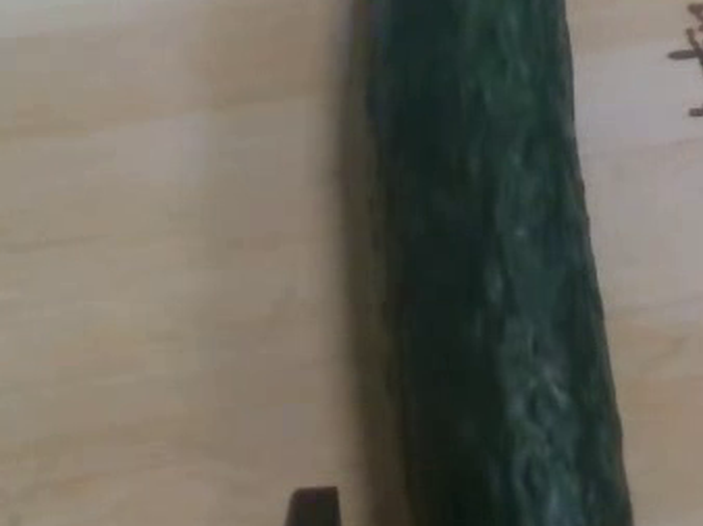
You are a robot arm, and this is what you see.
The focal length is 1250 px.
### Judging from the image, how far is the cucumber at (510, 325) from the point at (111, 211)? Answer in millimeters. Return JSON.
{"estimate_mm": 84}

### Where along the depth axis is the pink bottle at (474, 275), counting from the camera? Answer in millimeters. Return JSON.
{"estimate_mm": null}

